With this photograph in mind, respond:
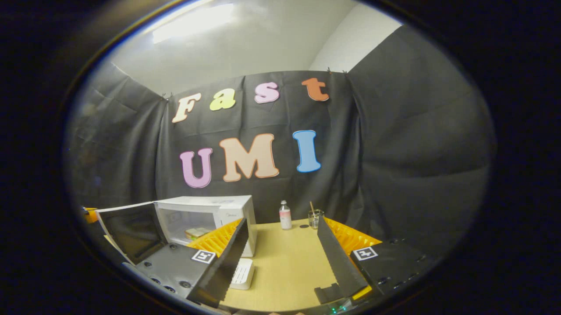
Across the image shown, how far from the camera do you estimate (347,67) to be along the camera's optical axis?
0.98 metres

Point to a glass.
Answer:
(314, 218)

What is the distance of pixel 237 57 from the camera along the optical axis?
1.26m

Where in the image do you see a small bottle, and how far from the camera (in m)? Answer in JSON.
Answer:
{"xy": [285, 215], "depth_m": 0.723}

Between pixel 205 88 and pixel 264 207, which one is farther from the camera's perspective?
pixel 205 88

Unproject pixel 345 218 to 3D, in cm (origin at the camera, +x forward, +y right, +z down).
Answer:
(88.7, 45.4, 47.6)

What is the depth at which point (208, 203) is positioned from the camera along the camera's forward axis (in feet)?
1.57

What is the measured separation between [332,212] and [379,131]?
68.3cm

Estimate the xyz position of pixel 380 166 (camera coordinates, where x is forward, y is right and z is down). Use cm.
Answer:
(74.8, 61.7, 3.6)

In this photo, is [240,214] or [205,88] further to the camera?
[205,88]

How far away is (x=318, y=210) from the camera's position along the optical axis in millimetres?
763

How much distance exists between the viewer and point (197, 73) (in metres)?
1.10

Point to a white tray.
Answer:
(242, 274)

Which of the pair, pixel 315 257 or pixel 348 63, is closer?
pixel 315 257

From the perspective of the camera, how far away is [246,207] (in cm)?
47.8

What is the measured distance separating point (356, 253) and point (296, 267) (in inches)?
16.59

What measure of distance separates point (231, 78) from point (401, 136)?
1.39 meters

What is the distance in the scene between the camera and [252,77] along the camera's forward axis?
1004 mm

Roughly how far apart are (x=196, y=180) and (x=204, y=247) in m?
0.96

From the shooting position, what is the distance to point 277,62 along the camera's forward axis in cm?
172.0
